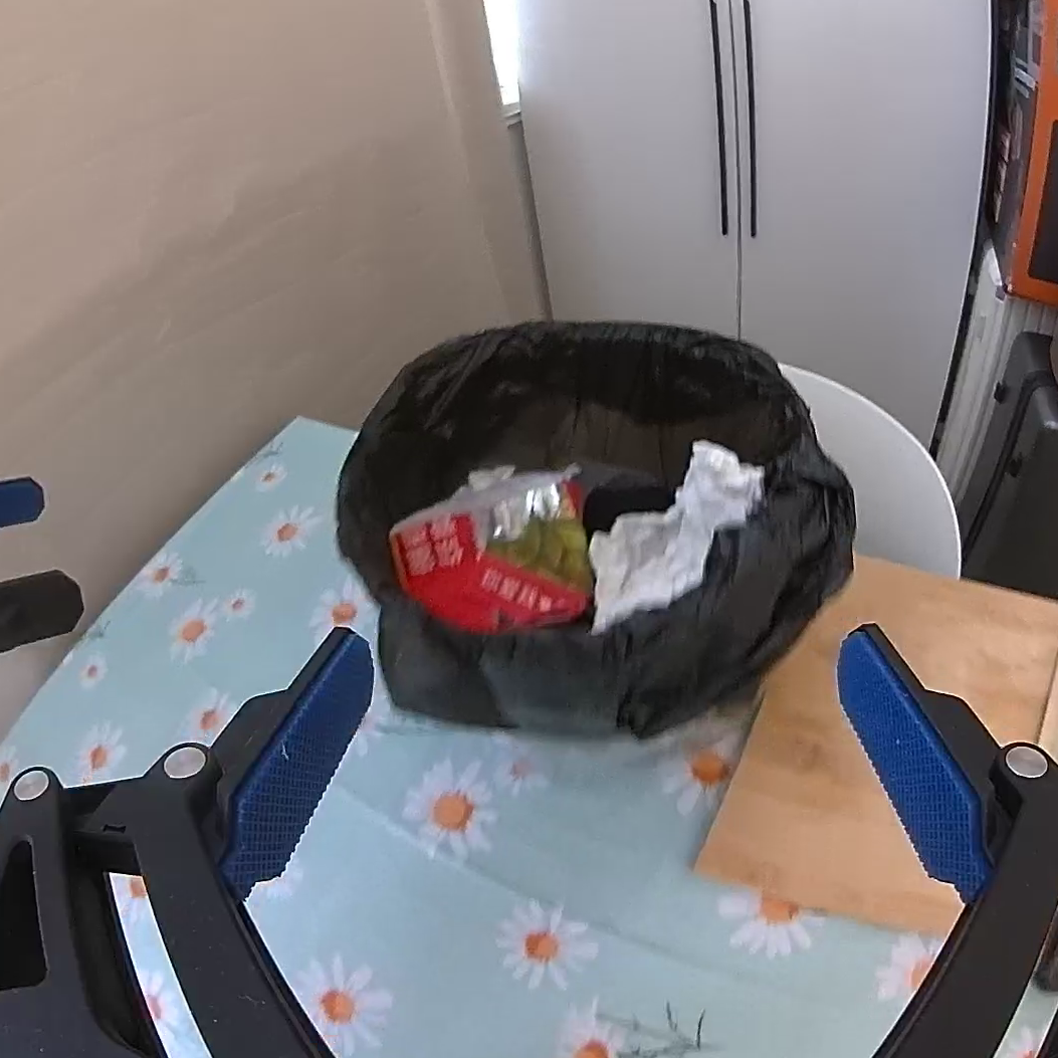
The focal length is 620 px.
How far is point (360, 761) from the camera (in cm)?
36.1
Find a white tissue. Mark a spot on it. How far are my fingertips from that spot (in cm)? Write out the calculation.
Where the fingertips would meet: pixel (602, 636), depth ≈ 12.9 cm
White tissue: pixel (646, 561), depth ≈ 31.5 cm
Forward = object depth - fingertip depth = 31.5 - 12.9 = 18.6 cm
Right of the fingertips ≈ 2.4 cm
Down from the fingertips ≈ 1.3 cm
Distance = √(forward² + right² + down²) = √(18.6² + 2.4² + 1.3²) = 18.8 cm
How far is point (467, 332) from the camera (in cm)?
102.1
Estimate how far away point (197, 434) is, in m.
0.594
